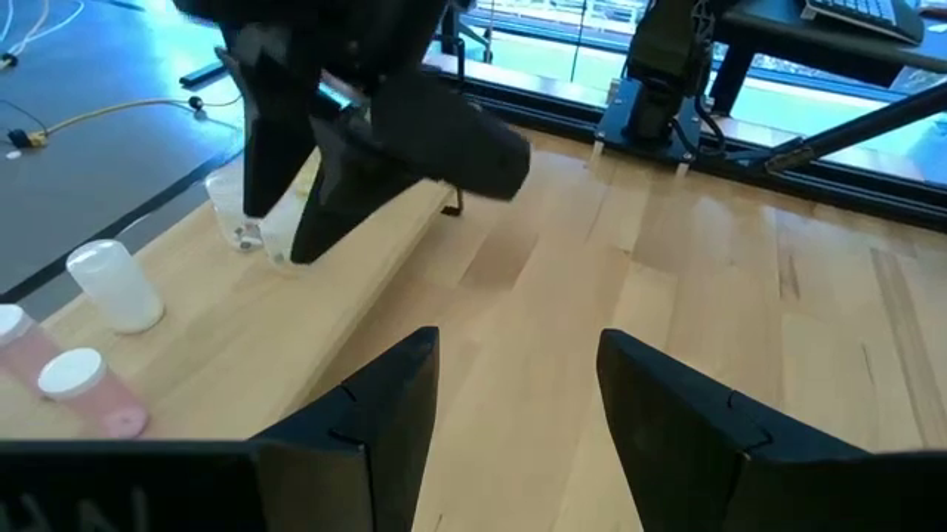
The true length of the white-topped bottle near (104, 268), not its pixel size, is 6.7 cm.
Of the white-topped bottle near (104, 268) and the white cap near (74, 371), the more distant from the viewpoint is the white-topped bottle.
The direct distance between the white cap near (74, 371) and the white-topped bottle near (104, 268) works out to 8.5 cm.
